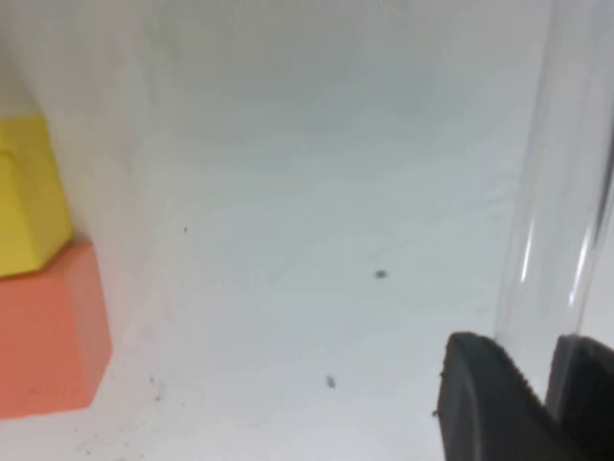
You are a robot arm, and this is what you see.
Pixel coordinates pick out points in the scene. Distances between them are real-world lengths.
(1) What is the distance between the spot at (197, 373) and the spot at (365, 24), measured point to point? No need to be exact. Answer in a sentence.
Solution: From the spot at (197, 373) to the spot at (365, 24) it is 5 inches.
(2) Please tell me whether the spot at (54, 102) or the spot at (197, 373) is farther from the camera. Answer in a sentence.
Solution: In terms of distance to the camera, between the spot at (54, 102) and the spot at (197, 373) the larger belongs to the spot at (197, 373).
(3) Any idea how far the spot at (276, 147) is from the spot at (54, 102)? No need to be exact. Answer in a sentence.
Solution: The estimated distance from the spot at (54, 102) to the spot at (276, 147) is 3 inches.
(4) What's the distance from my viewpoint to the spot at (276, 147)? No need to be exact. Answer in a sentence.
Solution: The spot at (276, 147) sits 7 inches from the camera.
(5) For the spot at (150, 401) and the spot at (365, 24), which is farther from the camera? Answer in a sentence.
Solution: Of the spot at (150, 401) and the spot at (365, 24), the one farther from the camera is the spot at (150, 401).
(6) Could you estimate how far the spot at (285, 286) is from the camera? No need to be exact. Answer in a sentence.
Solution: The depth at the spot at (285, 286) is 8 inches.
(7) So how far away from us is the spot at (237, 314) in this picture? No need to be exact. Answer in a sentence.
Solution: The spot at (237, 314) is at a depth of 8 inches.
